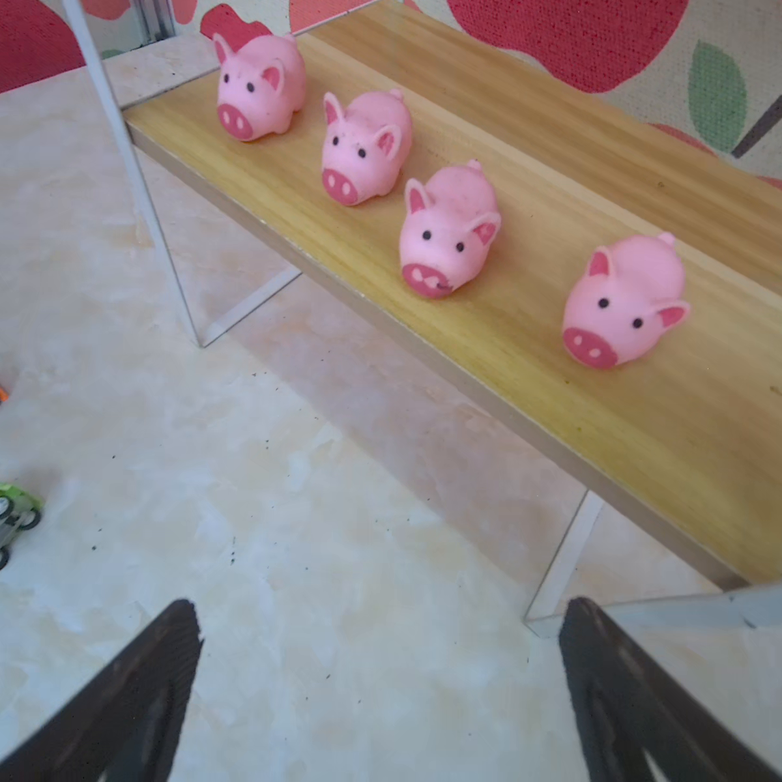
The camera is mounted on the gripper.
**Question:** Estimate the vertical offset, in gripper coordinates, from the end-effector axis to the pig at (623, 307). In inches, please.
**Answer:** up: 1.7

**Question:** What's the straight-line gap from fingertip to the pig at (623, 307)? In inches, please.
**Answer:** 4.3

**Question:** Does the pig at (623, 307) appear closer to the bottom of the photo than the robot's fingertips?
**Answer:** no

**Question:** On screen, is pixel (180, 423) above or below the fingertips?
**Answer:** above

